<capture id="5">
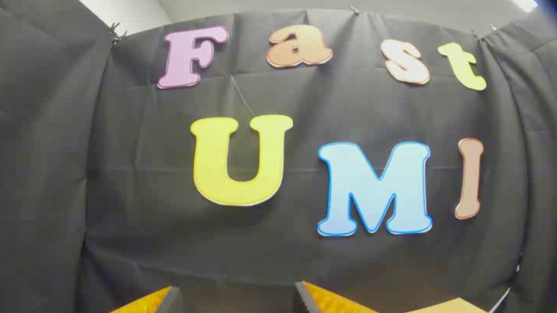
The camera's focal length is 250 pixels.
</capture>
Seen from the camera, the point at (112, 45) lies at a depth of 119.6 centimetres.
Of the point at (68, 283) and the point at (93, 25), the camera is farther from the point at (93, 25).
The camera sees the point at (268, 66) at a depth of 104.4 centimetres.
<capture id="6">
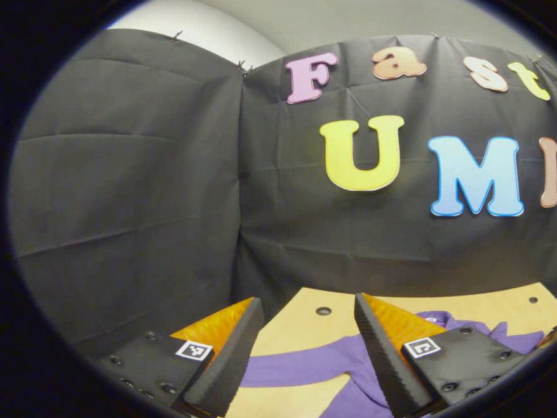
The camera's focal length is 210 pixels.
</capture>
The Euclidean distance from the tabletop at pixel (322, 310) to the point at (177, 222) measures 77.2 centimetres.
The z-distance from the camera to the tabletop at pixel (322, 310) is 70.0 centimetres.
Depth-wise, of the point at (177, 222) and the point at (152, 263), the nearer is the point at (152, 263).
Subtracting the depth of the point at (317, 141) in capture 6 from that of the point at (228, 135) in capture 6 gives 24.7 centimetres.
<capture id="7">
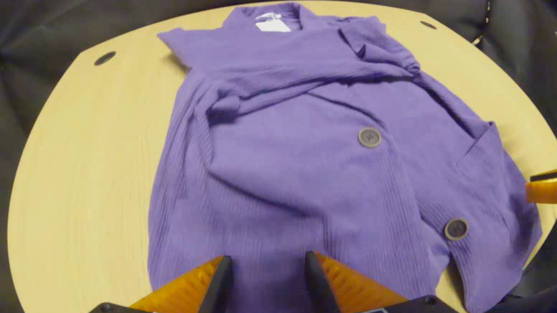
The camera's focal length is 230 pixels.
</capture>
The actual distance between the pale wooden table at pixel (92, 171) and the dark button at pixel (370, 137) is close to 30.2 centimetres.
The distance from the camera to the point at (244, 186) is 18.1 centimetres.
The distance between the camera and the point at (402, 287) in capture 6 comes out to 66.8 centimetres.
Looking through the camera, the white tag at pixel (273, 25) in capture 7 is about 38.0 centimetres away.
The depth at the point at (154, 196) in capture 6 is 78.3 centimetres.
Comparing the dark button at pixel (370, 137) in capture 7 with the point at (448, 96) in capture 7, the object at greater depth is the point at (448, 96) in capture 7.
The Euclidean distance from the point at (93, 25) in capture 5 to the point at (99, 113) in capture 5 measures 69.7 centimetres.
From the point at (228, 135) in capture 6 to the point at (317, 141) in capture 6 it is 58.8 centimetres.
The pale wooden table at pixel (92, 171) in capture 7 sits 19.9 centimetres from the camera.
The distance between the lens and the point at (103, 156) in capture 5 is 93.9 centimetres.
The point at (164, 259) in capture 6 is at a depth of 80.0 centimetres.
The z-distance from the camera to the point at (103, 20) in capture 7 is 38.6 centimetres.
